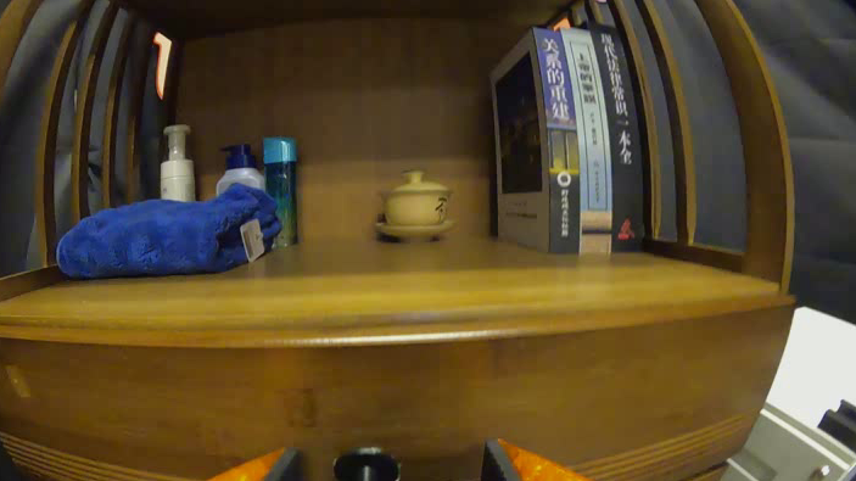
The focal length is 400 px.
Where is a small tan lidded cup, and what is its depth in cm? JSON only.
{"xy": [418, 203], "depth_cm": 44.1}
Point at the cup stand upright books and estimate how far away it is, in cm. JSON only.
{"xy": [571, 141], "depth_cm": 31.7}
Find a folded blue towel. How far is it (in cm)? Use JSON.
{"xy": [168, 235], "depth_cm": 26.6}
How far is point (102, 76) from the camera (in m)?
0.300
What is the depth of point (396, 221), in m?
0.455
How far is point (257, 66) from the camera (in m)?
0.479
